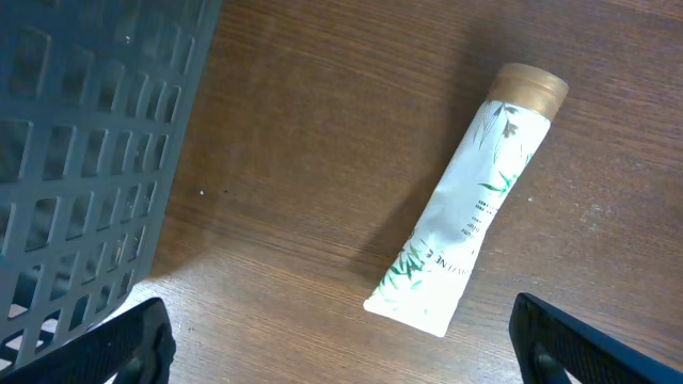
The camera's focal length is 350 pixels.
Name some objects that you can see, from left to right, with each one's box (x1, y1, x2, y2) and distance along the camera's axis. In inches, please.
gray plastic basket: [0, 0, 221, 378], 7.0 in
white cosmetic tube: [364, 64, 568, 337], 10.3 in

